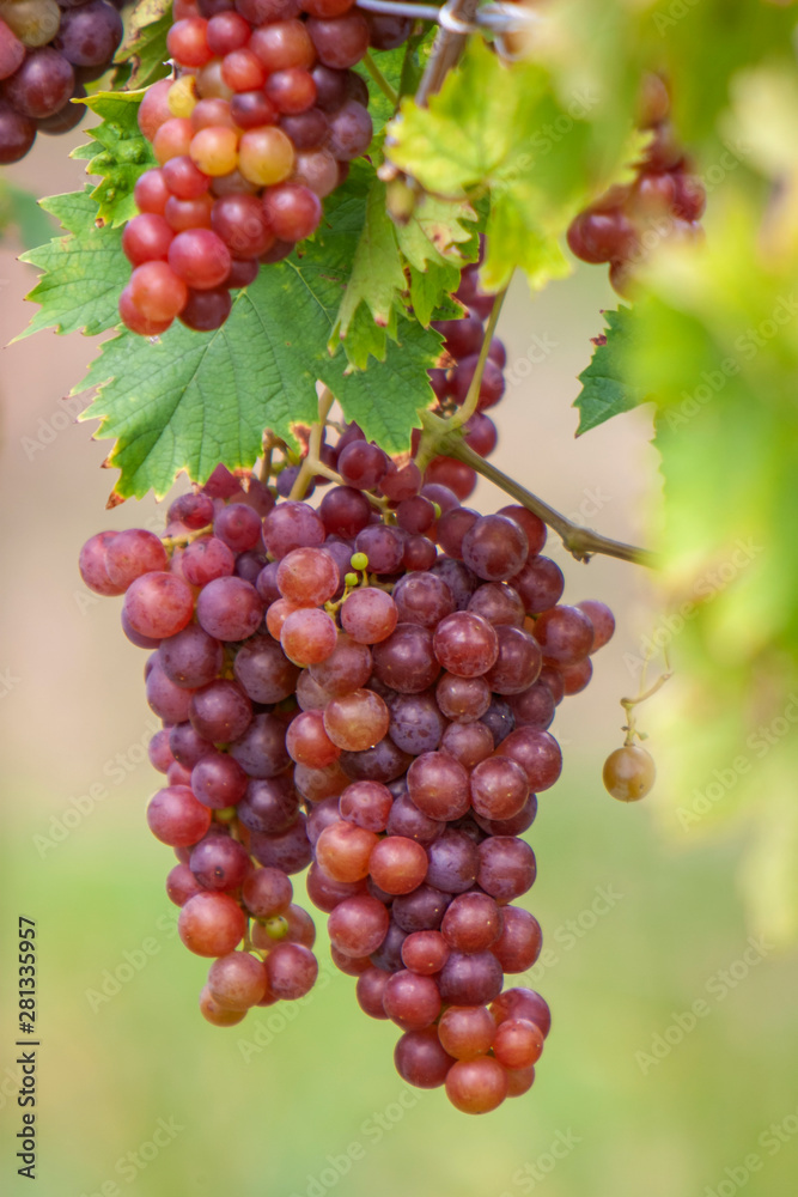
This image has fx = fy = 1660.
Query: How much distance separates the camera from the grape stem near 527,498?
Result: 0.42 metres or so.
Query: How much distance separates the camera from the grape bunch near 361,734?
Result: 0.38 metres or so.
Query: How much distance separates the camera from the green grape leaf near 247,382?
Result: 0.41 metres or so.
Query: How much distance separates the camera from the spot at 775,556?
Result: 0.25 metres or so.
Query: How much distance separates the camera from the spot at 346,651?
Result: 0.38 metres or so.
